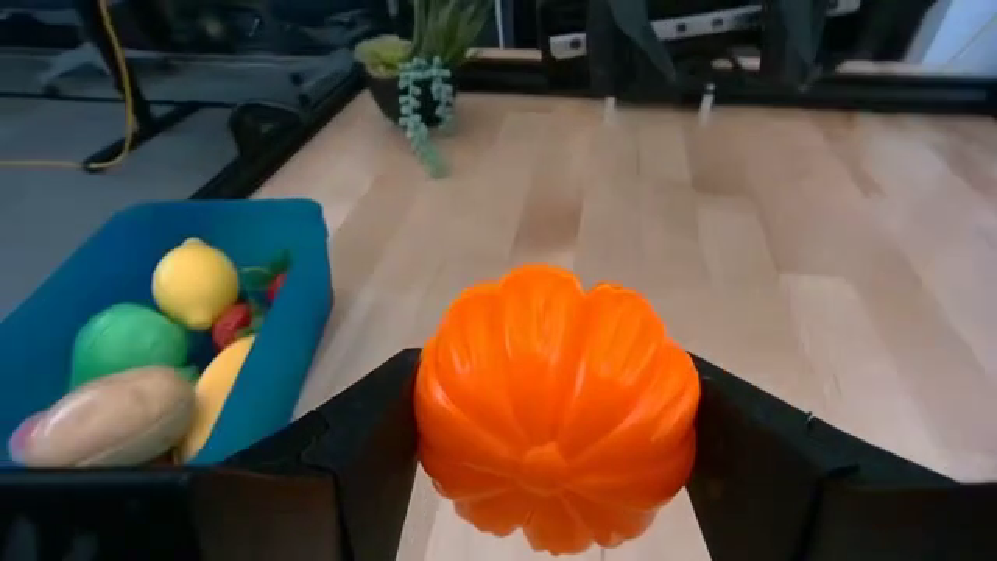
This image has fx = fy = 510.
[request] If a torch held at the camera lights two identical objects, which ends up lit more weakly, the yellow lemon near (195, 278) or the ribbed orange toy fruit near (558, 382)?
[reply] the yellow lemon
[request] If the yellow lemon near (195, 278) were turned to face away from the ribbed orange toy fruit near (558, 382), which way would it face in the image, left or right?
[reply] left
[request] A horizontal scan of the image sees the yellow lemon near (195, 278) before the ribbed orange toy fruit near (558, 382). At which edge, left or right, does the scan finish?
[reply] right
